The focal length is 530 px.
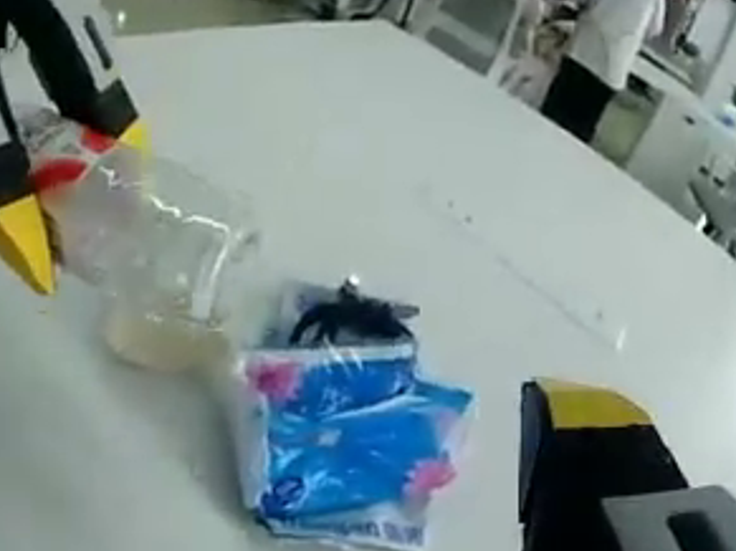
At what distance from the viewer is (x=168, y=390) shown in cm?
31.8

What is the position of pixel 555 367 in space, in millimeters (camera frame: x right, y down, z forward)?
(181, 94, 490)

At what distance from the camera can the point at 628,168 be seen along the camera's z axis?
9.332ft

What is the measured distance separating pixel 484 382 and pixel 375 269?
144mm

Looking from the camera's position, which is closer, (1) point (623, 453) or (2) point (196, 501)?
(1) point (623, 453)

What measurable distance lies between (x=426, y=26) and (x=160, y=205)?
2.59 meters

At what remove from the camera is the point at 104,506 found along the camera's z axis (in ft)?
0.81

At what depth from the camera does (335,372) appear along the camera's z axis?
0.33 meters

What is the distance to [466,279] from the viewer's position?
535 mm

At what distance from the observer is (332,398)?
31.1cm

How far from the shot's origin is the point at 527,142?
89.9 centimetres

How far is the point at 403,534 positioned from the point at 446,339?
19.8cm

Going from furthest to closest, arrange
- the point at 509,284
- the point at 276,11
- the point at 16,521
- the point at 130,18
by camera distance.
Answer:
the point at 276,11, the point at 130,18, the point at 509,284, the point at 16,521

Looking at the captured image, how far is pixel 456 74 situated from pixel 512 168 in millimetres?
355

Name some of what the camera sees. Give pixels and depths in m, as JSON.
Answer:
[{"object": "white table", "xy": [486, 170], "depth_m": 0.740}, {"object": "bottle", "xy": [150, 254], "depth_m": 0.180}, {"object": "blue snack packet", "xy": [347, 435], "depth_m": 0.302}]

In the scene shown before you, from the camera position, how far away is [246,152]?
1.778ft

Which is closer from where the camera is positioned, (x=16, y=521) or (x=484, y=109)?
(x=16, y=521)

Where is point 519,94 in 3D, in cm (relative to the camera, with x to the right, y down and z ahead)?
(83.9, -90.6, 265.7)
